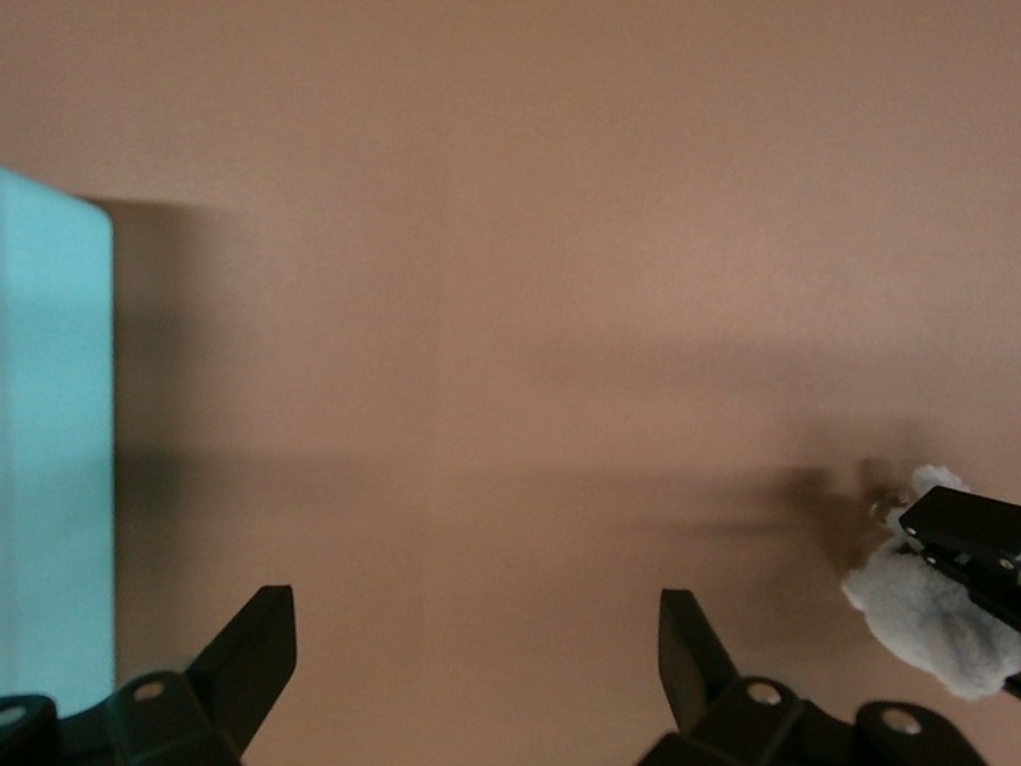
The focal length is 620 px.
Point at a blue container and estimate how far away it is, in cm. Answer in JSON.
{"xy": [55, 235], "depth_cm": 26.3}
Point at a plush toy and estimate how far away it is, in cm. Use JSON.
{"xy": [922, 615], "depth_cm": 30.1}
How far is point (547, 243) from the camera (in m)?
0.335
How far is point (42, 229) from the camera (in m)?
0.254
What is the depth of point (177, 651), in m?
0.351
